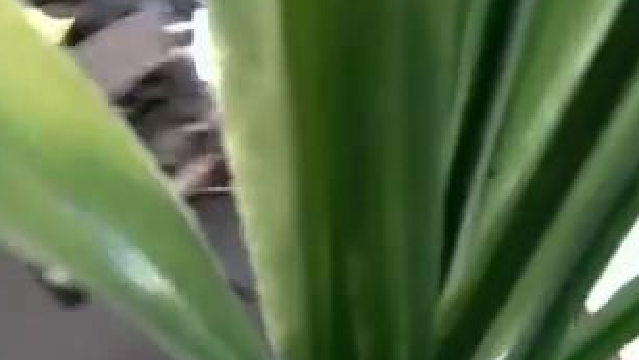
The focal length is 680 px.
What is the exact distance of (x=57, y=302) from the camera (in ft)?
1.853

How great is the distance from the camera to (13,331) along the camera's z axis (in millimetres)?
545

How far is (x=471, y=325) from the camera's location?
0.078 meters

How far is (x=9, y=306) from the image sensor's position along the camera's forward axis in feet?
1.850
